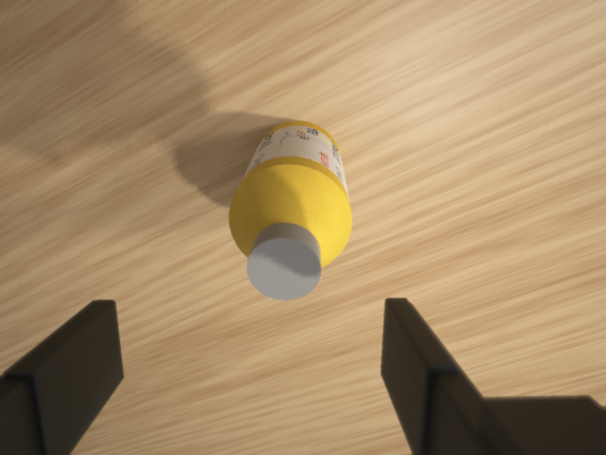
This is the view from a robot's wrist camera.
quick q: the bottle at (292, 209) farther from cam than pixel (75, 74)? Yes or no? no
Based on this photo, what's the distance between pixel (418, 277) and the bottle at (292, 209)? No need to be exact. I get 0.19 m.
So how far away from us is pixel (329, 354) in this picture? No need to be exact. The depth is 0.35 m.
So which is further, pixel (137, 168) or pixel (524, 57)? Pixel (137, 168) is more distant.
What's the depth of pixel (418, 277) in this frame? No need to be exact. The depth is 0.31 m.
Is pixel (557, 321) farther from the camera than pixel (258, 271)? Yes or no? yes
